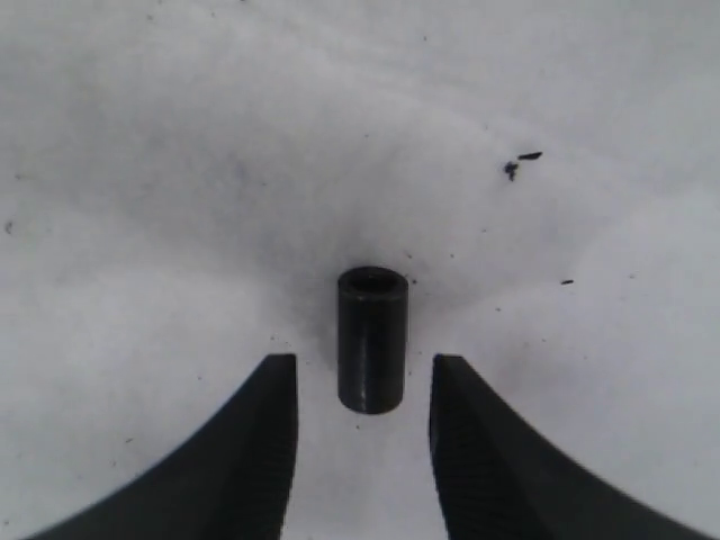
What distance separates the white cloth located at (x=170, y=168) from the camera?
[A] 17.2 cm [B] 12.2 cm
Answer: [B]
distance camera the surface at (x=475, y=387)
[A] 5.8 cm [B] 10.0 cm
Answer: [B]
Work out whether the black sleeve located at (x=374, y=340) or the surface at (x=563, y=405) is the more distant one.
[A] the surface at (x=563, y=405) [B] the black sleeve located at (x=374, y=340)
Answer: [A]
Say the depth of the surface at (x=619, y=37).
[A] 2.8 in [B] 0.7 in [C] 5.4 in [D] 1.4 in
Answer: [C]
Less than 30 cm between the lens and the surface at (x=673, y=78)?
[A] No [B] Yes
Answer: [B]
